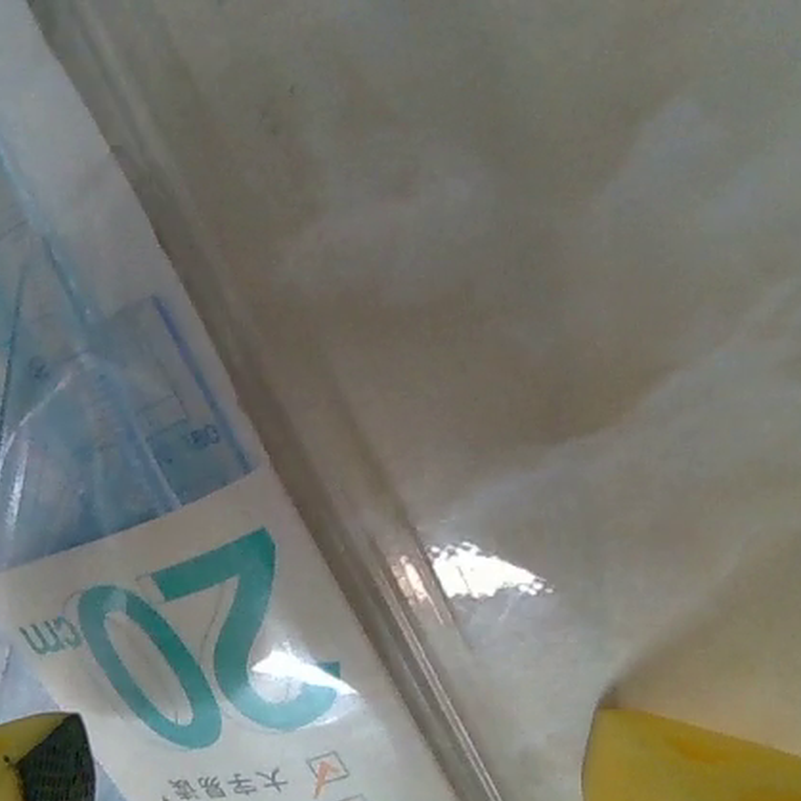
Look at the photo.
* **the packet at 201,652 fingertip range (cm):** 2.1
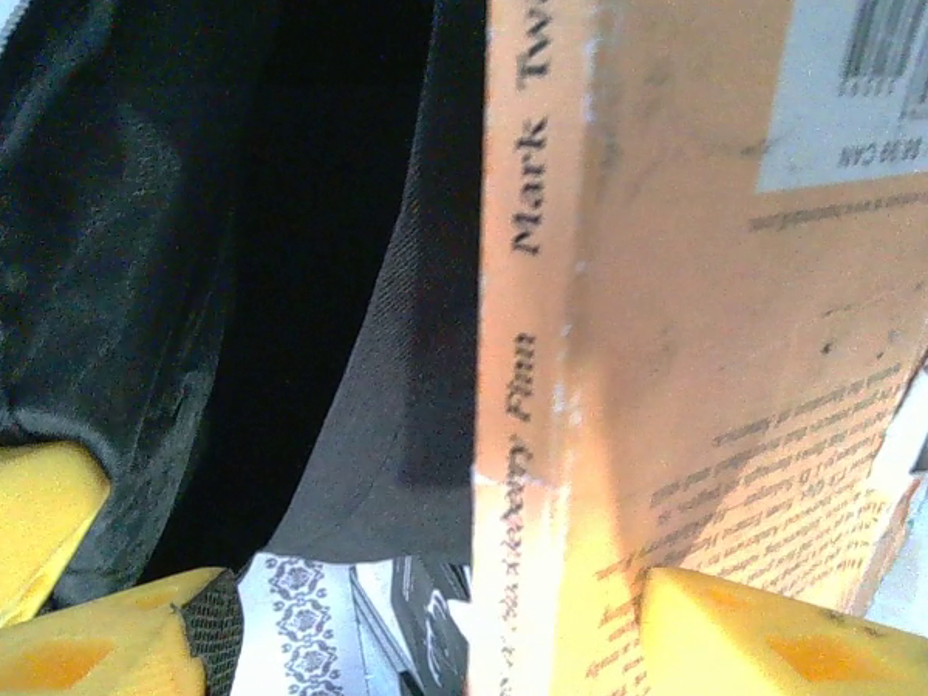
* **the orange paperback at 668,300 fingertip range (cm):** 5.5
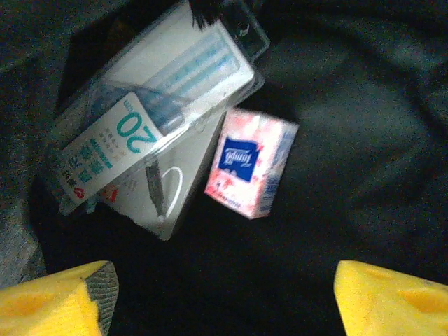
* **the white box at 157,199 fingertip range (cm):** 17.0
